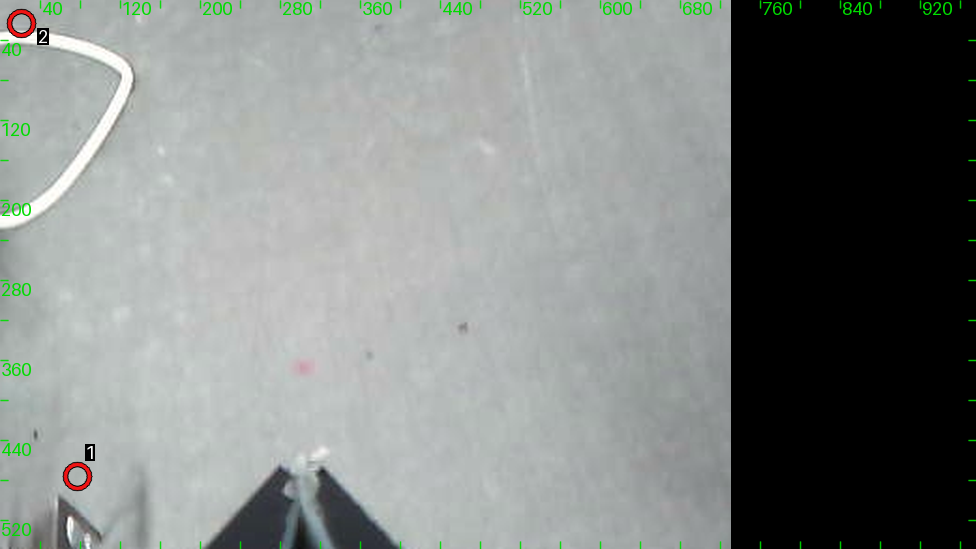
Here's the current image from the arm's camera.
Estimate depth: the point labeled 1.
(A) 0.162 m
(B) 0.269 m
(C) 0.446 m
(C)
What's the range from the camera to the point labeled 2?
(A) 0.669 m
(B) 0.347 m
(A)
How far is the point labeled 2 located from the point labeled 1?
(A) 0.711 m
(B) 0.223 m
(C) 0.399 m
(C)
